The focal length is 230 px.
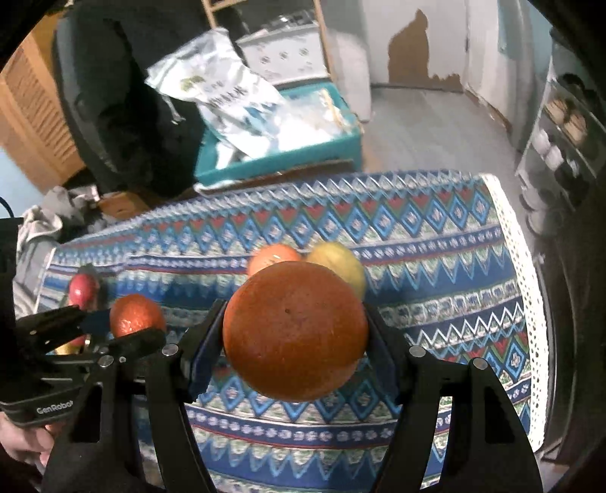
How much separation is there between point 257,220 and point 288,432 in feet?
0.868

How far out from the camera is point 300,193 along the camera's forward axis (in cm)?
31.0

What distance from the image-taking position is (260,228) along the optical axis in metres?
0.314

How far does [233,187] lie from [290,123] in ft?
0.591

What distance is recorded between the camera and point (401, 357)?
71 mm

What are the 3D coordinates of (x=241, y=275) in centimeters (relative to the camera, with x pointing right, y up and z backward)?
(-6.7, -3.9, -29.6)

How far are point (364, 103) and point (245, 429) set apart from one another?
1.160 m

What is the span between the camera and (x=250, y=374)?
0.082 metres

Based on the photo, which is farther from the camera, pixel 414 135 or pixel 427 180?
pixel 414 135

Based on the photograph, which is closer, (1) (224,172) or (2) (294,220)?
(2) (294,220)

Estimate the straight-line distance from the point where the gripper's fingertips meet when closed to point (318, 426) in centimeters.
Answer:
15.5

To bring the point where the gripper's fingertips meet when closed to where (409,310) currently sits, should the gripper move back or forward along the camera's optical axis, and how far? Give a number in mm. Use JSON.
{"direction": "forward", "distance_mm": 97}

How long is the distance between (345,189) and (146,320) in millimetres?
270

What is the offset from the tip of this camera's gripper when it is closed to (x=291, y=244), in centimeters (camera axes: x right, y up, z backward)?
(-0.3, 3.8, -17.1)

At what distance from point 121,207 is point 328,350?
1.110 metres

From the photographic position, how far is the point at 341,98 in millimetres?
464

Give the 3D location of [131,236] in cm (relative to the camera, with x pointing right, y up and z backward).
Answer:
(-31.7, 1.8, -38.0)

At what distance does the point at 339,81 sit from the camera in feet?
2.632

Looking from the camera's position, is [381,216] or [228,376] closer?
[228,376]

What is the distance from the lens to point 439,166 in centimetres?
76.3

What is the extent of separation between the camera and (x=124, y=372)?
6.1 centimetres

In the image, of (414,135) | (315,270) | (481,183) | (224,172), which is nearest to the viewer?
(315,270)

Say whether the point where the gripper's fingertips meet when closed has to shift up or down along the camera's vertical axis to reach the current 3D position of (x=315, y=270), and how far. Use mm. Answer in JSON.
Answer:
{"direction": "up", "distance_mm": 26}

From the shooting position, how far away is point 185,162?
635 millimetres

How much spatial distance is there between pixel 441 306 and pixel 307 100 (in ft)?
1.314

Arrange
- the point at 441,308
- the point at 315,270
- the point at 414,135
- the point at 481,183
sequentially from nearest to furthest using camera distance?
1. the point at 315,270
2. the point at 441,308
3. the point at 481,183
4. the point at 414,135

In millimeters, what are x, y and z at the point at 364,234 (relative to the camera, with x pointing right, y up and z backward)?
(89, 14, -281)
